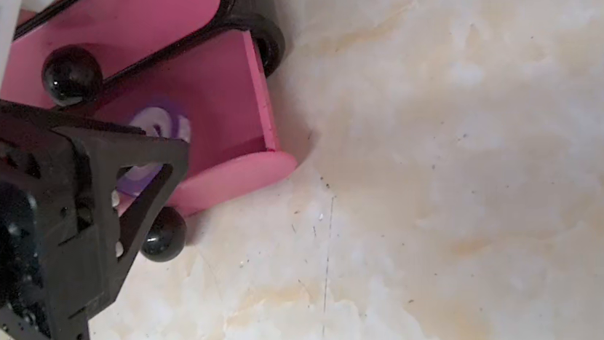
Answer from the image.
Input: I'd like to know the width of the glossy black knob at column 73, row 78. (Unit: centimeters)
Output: approx. 2.9 cm
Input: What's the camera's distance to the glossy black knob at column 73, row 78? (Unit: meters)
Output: approx. 0.258 m
